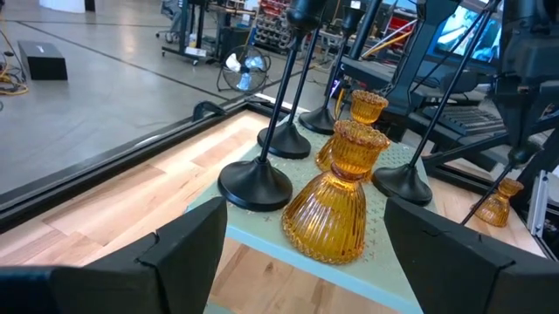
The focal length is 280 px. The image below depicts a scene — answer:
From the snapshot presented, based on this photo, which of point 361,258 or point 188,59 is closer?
point 361,258

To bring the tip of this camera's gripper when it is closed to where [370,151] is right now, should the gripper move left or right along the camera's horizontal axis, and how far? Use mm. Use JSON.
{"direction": "right", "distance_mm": 51}

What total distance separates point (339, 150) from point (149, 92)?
2630 millimetres

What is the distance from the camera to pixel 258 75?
3304 millimetres

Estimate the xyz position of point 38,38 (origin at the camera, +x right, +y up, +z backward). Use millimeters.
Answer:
(-2448, 1222, -2822)

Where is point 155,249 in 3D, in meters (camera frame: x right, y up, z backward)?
(-0.029, -0.021, -0.065)

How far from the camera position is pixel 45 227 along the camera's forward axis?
0.985 feet

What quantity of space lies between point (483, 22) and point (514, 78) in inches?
3.70

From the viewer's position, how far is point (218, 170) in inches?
17.18

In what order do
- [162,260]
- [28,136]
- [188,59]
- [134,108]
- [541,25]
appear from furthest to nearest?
[188,59]
[134,108]
[28,136]
[541,25]
[162,260]

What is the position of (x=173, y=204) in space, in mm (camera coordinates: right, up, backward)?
(-139, -57, -362)

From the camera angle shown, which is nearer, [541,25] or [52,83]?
[541,25]

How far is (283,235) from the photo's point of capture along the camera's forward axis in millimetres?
220

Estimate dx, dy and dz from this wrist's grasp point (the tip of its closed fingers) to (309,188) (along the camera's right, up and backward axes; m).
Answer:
(0.012, -0.004, -0.118)

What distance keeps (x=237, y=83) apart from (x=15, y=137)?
1871 mm

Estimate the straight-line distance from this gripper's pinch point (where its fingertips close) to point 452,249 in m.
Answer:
0.051

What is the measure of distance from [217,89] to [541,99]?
2685 mm

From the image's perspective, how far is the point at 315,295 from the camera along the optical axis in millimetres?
334

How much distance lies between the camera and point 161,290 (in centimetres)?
6.1

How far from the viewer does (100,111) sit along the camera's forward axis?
207.0cm

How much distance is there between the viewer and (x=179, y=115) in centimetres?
223.3

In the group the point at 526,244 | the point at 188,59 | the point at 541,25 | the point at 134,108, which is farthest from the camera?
the point at 188,59

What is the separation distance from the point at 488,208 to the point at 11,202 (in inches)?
30.73

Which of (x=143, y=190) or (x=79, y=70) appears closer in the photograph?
(x=143, y=190)

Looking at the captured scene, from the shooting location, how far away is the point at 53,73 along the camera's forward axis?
7.597 ft

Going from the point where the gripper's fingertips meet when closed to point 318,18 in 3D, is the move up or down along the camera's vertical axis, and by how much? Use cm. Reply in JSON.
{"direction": "up", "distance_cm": 11.3}

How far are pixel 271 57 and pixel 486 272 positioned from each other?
13.320 feet
